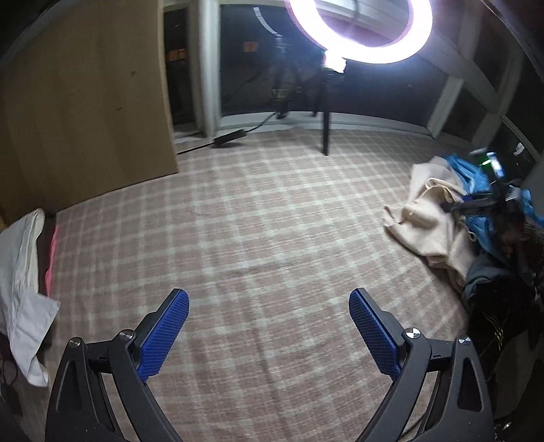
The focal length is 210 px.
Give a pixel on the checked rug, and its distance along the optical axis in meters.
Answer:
(258, 217), 0.288 meters

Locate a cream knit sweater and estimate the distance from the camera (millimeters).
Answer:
[428,224], 278 millimeters

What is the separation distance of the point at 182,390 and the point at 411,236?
0.385 meters

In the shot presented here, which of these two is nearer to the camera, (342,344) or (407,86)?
(342,344)

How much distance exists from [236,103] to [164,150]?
9.24 inches

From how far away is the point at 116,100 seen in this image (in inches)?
8.12

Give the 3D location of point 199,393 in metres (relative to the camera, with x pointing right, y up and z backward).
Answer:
(-0.076, -0.174, -0.158)

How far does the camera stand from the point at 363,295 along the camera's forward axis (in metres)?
0.094

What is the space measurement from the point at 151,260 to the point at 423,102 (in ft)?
2.894

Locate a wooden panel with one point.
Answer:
(85,101)

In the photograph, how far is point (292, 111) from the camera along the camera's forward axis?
1.542ft

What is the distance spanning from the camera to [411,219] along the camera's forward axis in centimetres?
29.7

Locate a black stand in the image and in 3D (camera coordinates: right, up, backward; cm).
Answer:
(326,133), at (10.6, 18.2, -36.5)

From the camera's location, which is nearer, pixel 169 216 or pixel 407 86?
pixel 169 216

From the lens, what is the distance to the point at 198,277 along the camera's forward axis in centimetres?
23.3

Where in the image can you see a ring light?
(360,30)

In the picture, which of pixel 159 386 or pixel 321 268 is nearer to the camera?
pixel 159 386

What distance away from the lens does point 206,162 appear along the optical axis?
350 mm

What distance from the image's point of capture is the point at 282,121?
17.61 inches

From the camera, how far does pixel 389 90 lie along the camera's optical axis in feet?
1.468

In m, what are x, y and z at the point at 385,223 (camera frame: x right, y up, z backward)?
(0.186, 0.006, -0.304)

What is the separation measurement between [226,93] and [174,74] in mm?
137

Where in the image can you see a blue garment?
[476, 177]
